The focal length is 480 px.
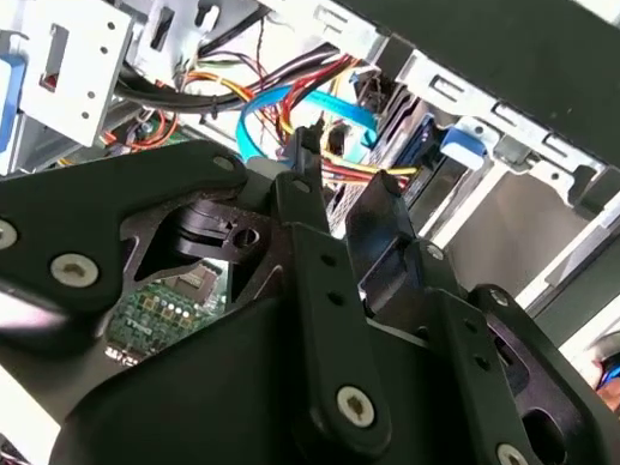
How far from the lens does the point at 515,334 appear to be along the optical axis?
108mm

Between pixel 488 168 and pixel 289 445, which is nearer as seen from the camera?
pixel 289 445

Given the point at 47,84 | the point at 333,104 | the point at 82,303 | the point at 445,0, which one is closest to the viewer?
the point at 82,303

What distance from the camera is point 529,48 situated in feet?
0.49

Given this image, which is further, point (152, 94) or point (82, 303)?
point (152, 94)

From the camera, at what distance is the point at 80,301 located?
2.51 inches

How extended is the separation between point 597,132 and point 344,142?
7.52 inches

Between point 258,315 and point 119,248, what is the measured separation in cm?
2.5

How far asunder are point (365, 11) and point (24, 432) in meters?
0.14

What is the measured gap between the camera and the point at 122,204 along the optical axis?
3.25 inches

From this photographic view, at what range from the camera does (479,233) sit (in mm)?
332

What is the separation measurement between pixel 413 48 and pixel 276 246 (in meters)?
0.10

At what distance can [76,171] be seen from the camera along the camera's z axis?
0.275 ft

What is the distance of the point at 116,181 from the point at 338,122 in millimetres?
266

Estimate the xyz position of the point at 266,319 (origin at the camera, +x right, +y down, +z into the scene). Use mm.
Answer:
(-7, 15, 82)

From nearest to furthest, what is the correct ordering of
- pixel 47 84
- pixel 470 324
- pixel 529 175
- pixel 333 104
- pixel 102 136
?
1. pixel 470 324
2. pixel 47 84
3. pixel 333 104
4. pixel 529 175
5. pixel 102 136

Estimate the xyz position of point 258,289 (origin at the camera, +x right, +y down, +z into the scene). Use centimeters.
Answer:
(-1.1, 1.3, 10.6)

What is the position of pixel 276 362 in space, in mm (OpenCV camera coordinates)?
(-5, 20, 75)

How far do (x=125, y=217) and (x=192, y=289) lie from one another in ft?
1.19

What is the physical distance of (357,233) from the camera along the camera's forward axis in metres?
0.15

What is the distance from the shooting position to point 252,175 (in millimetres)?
118

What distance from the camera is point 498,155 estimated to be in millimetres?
192
